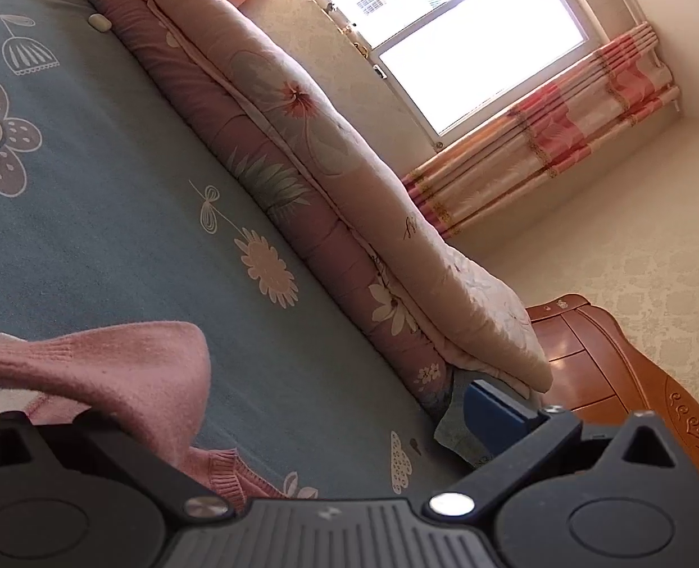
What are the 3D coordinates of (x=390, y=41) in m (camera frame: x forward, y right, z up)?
(2.082, 0.245, 1.372)

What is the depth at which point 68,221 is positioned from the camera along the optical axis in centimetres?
34.3

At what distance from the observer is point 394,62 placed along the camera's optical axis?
7.042 feet

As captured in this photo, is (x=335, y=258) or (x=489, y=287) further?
(x=489, y=287)

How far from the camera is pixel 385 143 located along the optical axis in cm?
224.4

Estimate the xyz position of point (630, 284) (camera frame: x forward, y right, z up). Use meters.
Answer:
(1.516, 1.215, 0.001)

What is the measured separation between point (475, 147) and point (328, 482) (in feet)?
6.633

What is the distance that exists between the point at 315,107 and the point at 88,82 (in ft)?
1.343

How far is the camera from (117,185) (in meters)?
0.437

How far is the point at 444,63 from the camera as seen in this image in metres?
2.140

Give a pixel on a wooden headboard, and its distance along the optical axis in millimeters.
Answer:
(641,384), 1070 millimeters

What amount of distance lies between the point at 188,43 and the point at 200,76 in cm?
8.3

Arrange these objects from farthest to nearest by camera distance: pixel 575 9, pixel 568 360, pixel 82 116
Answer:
pixel 575 9 → pixel 568 360 → pixel 82 116

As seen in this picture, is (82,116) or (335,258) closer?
(82,116)

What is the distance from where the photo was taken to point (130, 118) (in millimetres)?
534

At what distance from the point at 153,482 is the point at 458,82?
2534 millimetres

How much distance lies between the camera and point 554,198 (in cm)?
231.5

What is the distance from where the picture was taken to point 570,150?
2.106 m
